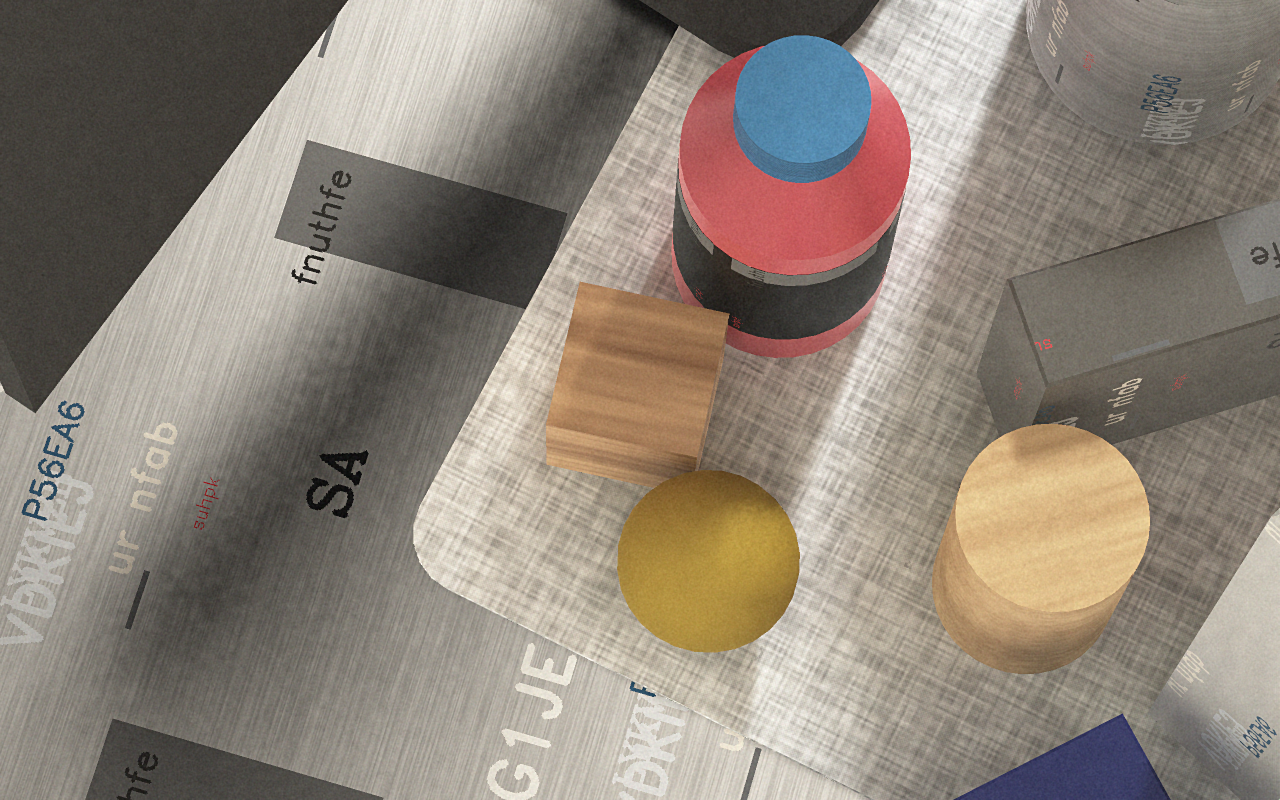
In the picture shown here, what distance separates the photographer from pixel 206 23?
83.7cm

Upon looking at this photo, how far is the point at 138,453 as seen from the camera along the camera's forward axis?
0.995 m

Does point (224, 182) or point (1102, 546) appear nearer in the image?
point (1102, 546)

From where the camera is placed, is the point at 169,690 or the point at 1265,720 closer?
the point at 1265,720

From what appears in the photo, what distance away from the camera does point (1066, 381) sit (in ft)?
3.040

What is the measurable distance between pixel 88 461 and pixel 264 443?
42 mm

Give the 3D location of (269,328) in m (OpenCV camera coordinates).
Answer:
(-0.090, -0.017, 1.004)

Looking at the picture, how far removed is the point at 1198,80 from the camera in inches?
38.27

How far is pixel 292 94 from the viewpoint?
102.2 cm

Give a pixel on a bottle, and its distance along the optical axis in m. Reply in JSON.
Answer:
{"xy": [789, 195], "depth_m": 0.920}

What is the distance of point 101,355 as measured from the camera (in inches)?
39.44

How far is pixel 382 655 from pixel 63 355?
0.446ft

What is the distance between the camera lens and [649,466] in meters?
0.976

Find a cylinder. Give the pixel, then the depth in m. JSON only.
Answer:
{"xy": [1039, 548], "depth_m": 0.926}

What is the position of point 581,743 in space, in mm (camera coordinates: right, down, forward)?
(-14, 81, 976)

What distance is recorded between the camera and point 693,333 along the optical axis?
968 millimetres

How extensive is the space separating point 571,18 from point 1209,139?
6.34 inches

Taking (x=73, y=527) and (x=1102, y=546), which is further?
(x=73, y=527)

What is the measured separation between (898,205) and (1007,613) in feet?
0.315
